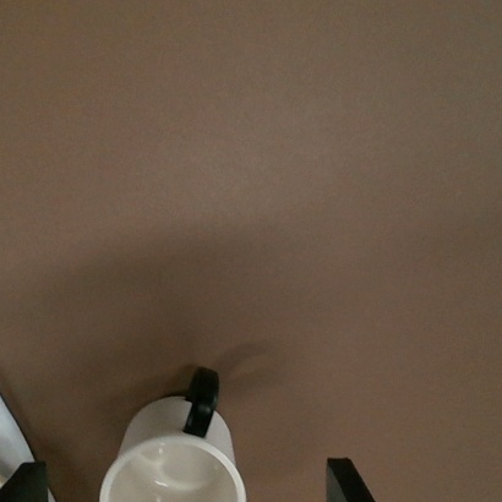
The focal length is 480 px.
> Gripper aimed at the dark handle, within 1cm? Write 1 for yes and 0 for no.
0
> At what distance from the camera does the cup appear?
The photo places the cup at a depth of 39.8cm.
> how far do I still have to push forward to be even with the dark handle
The fingertips would draw level with the dark handle after a forward move of 17.8cm.
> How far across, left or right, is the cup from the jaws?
To line the gripper up with the cup, it needs to move 2.5cm left.
